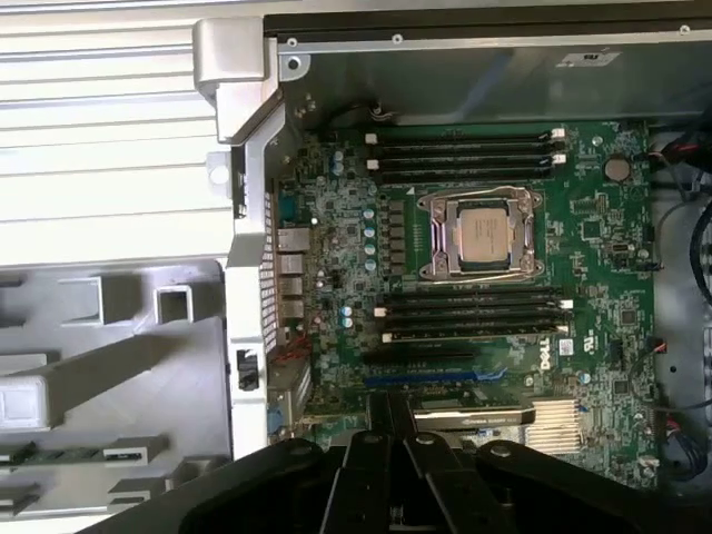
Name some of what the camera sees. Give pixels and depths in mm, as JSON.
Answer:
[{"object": "green motherboard", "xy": [601, 221], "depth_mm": 356}, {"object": "processor socket", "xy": [480, 231], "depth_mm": 350}, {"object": "thin greenish strip", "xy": [82, 453], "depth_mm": 365}]

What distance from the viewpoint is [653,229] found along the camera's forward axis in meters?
0.355

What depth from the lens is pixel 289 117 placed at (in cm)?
24.2

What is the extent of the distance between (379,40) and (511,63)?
84 millimetres

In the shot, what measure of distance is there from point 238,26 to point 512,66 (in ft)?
0.499

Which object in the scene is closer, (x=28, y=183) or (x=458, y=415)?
(x=458, y=415)

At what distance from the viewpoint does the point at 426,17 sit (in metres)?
0.211

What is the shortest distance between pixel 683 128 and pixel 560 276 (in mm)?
158

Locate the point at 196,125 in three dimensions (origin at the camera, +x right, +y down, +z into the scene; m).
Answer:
(-0.138, -0.128, 0.379)

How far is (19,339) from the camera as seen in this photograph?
14.61 inches

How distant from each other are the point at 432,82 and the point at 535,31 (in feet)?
0.234

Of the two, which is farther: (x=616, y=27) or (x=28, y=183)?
(x=28, y=183)

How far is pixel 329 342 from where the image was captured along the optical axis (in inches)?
14.16

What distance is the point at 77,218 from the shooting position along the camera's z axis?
0.380m

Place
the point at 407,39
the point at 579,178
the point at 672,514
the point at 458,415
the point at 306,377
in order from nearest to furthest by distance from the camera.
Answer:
the point at 672,514 < the point at 407,39 < the point at 458,415 < the point at 306,377 < the point at 579,178

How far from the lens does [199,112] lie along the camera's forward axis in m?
0.379

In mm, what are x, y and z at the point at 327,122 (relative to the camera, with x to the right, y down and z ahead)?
(-21, -114, 333)

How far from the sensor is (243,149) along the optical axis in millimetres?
224
